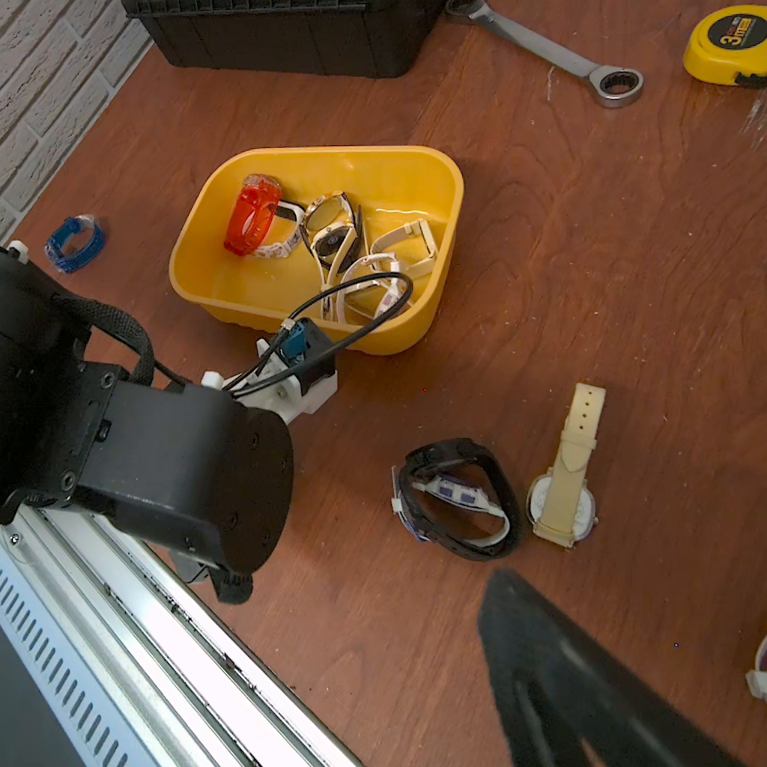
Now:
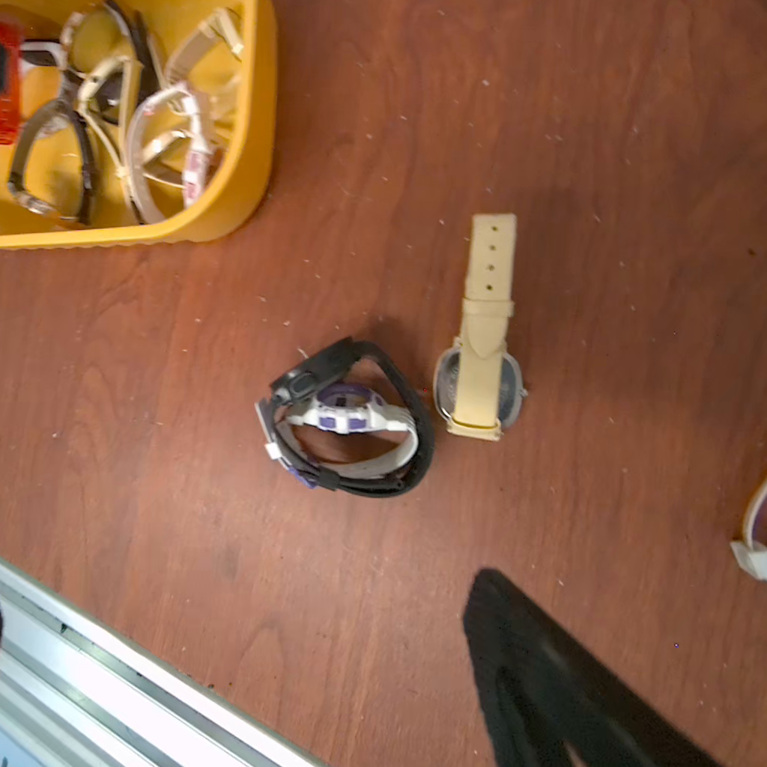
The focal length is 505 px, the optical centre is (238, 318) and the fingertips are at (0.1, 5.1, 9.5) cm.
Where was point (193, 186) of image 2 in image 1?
[383, 314]
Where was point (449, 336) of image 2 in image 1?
[544, 466]
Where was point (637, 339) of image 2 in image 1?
[686, 507]
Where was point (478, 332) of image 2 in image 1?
[569, 454]
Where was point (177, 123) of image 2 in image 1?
[377, 276]
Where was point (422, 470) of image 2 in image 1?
[510, 549]
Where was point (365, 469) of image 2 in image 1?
[464, 540]
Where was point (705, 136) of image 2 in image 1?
[747, 387]
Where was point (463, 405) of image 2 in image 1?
[549, 510]
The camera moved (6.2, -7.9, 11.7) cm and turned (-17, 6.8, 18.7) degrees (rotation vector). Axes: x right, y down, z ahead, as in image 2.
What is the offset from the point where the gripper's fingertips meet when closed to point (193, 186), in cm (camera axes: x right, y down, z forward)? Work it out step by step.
Same point in image 1: (383, 314)
Lens distortion: small
With the camera's turn undone = (383, 314) rotated by (17, -6.8, -18.7) degrees = (293, 125)
Disparity in x = 293 - 193 = 100 px
Pixels from centre = 293 - 238 = 55 px
Depth = (focal length * move right - pixels from centre * move ahead) / disparity = (505 * 6.2 - 55 * 11.7) / 100 = (3131 - 643.5) / 100 = 2487.5 / 100 = 24.9 cm
Right of the camera: about -2.2 cm
Down from the camera: about -6.1 cm
Offset = (right, down, depth) - fingertips = (-2.2, -6.1, 24.9) - (0.1, 5.1, 9.5) = (-2.3, -11.2, 15.4) cm
Between the fingers? no
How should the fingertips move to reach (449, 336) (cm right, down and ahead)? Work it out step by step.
Same point in image 1: (544, 466)
Lens distortion: small, but non-square pixels can throw off triangulation
Depth: about 23.4 cm
Right of the camera = (x - centre x) * depth / focal length = (449 - 238) * 23.4 / 505 = 9.8 cm
Down from the camera = (y - centre y) * depth / focal length = (336 - 318) * 23.4 / 505 = 0.8 cm
Offset = (right, down, depth) - fingertips = (9.8, 0.8, 23.4) - (0.1, 5.1, 9.5) = (9.7, -4.3, 13.9) cm
Between the fingers? no
